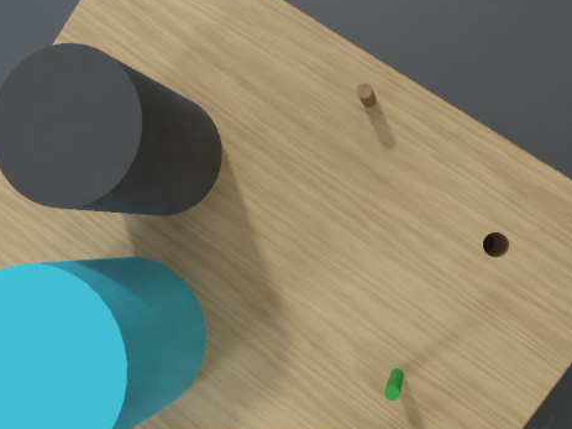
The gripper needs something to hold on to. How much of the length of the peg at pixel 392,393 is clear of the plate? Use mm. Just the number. 27
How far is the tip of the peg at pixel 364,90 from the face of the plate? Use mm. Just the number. 16
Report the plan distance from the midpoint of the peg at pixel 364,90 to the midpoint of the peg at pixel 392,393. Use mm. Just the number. 84
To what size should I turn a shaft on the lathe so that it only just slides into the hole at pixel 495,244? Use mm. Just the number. 7
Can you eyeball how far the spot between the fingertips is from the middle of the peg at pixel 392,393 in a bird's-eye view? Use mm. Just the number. 15
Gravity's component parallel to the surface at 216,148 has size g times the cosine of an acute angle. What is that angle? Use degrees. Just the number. 1
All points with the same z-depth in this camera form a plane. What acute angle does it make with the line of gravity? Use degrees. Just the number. 79
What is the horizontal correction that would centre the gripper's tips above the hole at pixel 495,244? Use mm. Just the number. 53
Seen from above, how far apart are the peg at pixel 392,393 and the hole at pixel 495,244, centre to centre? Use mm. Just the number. 49
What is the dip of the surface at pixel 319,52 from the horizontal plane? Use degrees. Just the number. 0
